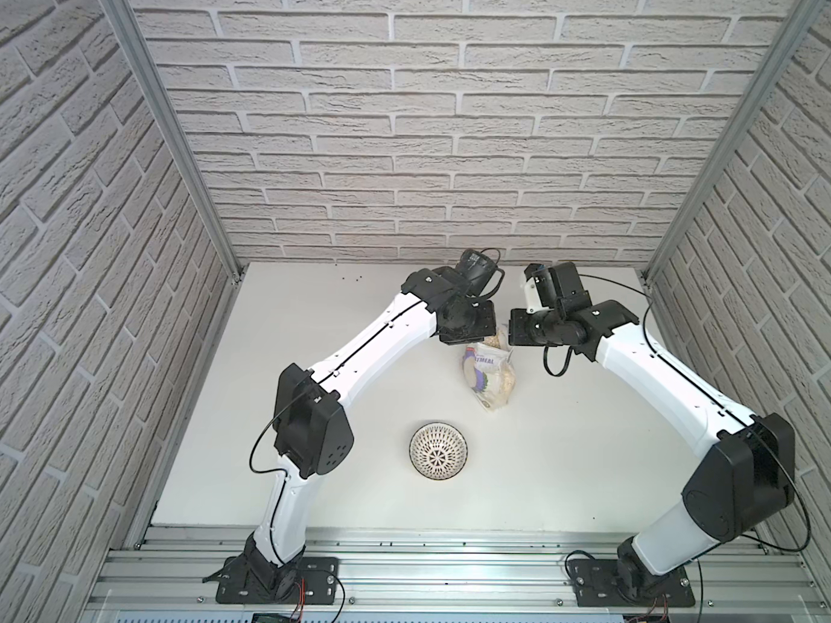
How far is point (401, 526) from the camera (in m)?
0.814
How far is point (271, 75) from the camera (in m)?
0.859
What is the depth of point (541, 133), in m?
0.952
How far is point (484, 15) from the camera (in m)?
0.777
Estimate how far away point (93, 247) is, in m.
0.722
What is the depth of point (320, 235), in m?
1.168
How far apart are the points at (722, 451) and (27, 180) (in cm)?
90.6
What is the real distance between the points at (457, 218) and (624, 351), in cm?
66.4
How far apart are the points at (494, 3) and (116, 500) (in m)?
1.111
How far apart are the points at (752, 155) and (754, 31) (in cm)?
22.5
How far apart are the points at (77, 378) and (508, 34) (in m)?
0.942
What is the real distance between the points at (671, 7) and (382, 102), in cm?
54.8
